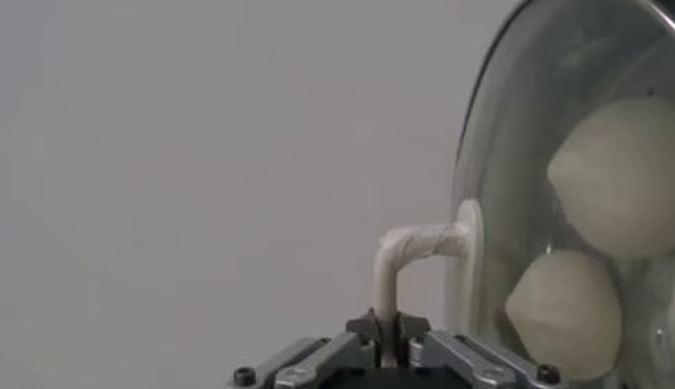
1. Estimate the real-world distance between the point at (23, 88) and the point at (78, 241).
about 17.7 cm
2. How far is the point at (282, 73) from me, looking through this camera?
about 54.6 cm
3. Tell me how far it is between the point at (378, 218) and the point at (45, 267).
about 36.6 cm
4. If I'm looking through this camera, how far away is the point at (78, 241)?
about 50.8 cm
5. The point at (378, 218) is how far from the camera?
about 53.2 cm
6. Say the depth of the point at (23, 323).
about 49.5 cm
7. How far from the camera would you say the point at (45, 267) is?
about 50.2 cm
8. I'd like to know the distance between the point at (17, 238) and the point at (282, 73).
about 34.0 cm
